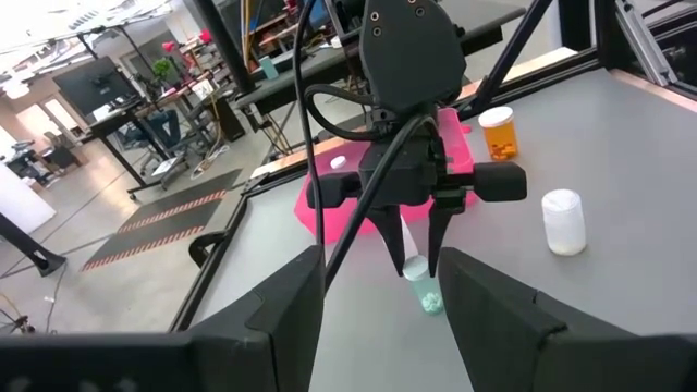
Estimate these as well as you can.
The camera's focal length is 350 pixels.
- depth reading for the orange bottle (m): 0.48
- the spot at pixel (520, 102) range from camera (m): 0.61
